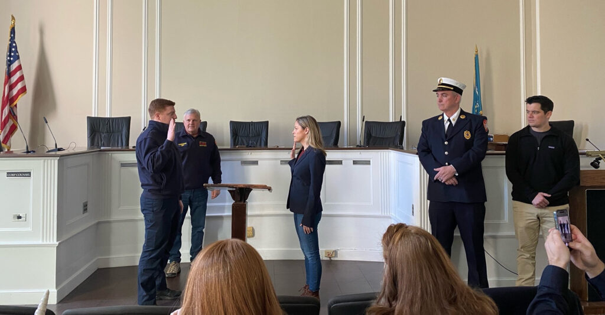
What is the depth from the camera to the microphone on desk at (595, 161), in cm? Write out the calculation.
Opposite edges: (588, 138), (594, 168)
Real size parallel to the image plane: about 21.8 cm
Apparent size = sqrt((594 - 588)^2 + (168 - 138)^2) = 31 px
Focal length: about 450 px
Distance from the camera = focal length * real size / apparent size = 450 * 21.8 / 31 = 316.5 cm
